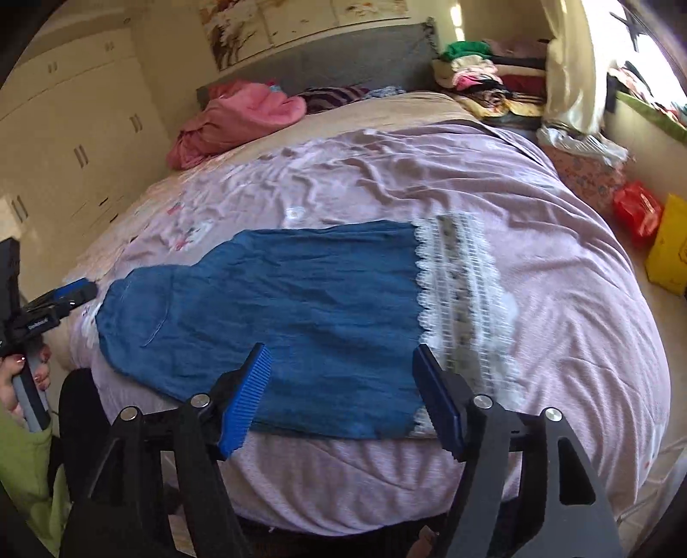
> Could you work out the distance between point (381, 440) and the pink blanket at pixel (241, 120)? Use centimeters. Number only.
148
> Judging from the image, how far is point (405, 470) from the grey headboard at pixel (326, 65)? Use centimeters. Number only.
229
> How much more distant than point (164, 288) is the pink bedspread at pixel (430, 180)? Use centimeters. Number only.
5
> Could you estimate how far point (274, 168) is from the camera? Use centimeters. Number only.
59
